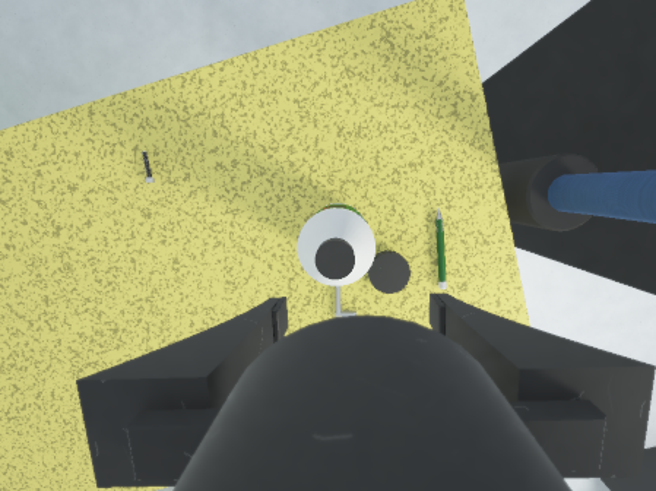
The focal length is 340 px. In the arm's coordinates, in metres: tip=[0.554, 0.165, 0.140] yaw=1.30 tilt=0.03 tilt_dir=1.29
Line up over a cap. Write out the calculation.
Cap: at (389, 272)
Spot straight below the gripper: (352, 259)
Gap right in the picture ≈ 0.047 m
Gap up in the picture ≈ -0.049 m
Picture right, in the arm's axes = (cos(yaw), sin(yaw)) = (cos(1.30), sin(1.30)) = (0.267, 0.964)
Picture up, in the arm's axes = (-sin(yaw), cos(yaw)) = (-0.964, 0.267)
Move = gap right × picture right + gap up × picture up = 0.047 × (0.267, 0.964) + (-0.049) × (-0.964, 0.267) = (0.060, 0.032) m
Target = tip + move = (0.554, 0.165) + (0.060, 0.032) = (0.614, 0.197) m
Length of the move = √(0.060² + 0.032²) = 0.068 m
Lined up already (within 0.02 m)? 0.068 ≥ 0.02, so no
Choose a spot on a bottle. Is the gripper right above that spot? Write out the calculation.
Bottle: at (336, 250)
Spot straight below the gripper: (352, 259)
Gap right in the picture ≈ -0.011 m
Gap up in the picture ≈ 0.006 m
Picture right, in the arm's axes = (cos(yaw), sin(yaw)) = (cos(1.30), sin(1.30)) = (0.267, 0.964)
Picture up, in the arm's axes = (-sin(yaw), cos(yaw)) = (-0.964, 0.267)
Move = gap right × picture right + gap up × picture up = -0.011 × (0.267, 0.964) + 0.006 × (-0.964, 0.267) = (-0.009, -0.009) m
Target = tip + move = (0.554, 0.165) + (-0.009, -0.009) = (0.545, 0.156) m
Length of the move = √((-0.009)² + (-0.009)²) = 0.013 m
Lined up (within 0.02 m)? 0.013 < 0.02, so yes
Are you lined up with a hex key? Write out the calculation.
Hex key: at (339, 304)
Spot straight below the gripper: (352, 259)
Gap right in the picture ≈ -0.014 m
Gap up in the picture ≈ -0.092 m
Picture right, in the arm's axes = (cos(yaw), sin(yaw)) = (cos(1.30), sin(1.30)) = (0.267, 0.964)
Picture up, in the arm's axes = (-sin(yaw), cos(yaw)) = (-0.964, 0.267)
Move = gap right × picture right + gap up × picture up = -0.014 × (0.267, 0.964) + (-0.092) × (-0.964, 0.267) = (0.085, -0.038) m
Target = tip + move = (0.554, 0.165) + (0.085, -0.038) = (0.639, 0.127) m
Length of the move = √(0.085² + (-0.038)²) = 0.093 m
Lined up (within 0.02 m)? 0.093 ≥ 0.02, so no
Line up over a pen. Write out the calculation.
Pen: at (440, 250)
Spot straight below the gripper: (352, 259)
Gap right in the picture ≈ 0.111 m
Gap up in the picture ≈ -0.027 m (measured in the arm's xy plane; from this camera angle, the point appears above the landing spot)
Picture right, in the arm's axes = (cos(yaw), sin(yaw)) = (cos(1.30), sin(1.30)) = (0.267, 0.964)
Picture up, in the arm's axes = (-sin(yaw), cos(yaw)) = (-0.964, 0.267)
Move = gap right × picture right + gap up × picture up = 0.111 × (0.267, 0.964) + (-0.027) × (-0.964, 0.267) = (0.056, 0.100) m
Target = tip + move = (0.554, 0.165) + (0.056, 0.100) = (0.610, 0.265) m
Length of the move = √(0.056² + 0.100²) = 0.115 m
Lined up already (within 0.02 m)? 0.115 ≥ 0.02, so no
